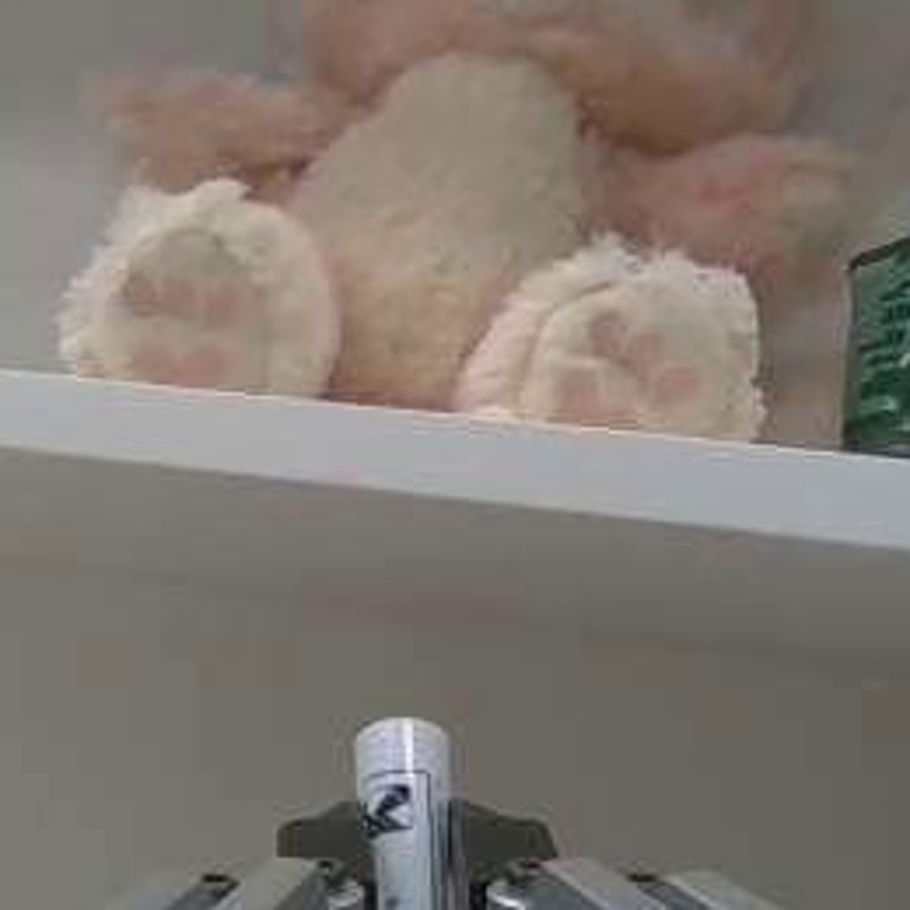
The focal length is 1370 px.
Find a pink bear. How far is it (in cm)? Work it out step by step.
Pixel: (516, 204)
Opposite edges: (116, 90), (844, 163)
Span in the image = √((844 - 116)² + (163 - 90)²) = 732 px
Actual span ≈ 23.1 cm
Distance = focal length × actual span / span in the image = 1370 × 23.1 / 732 = 43.2 cm
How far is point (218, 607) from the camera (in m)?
0.534
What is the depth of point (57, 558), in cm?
52.7
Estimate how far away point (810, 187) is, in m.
0.410
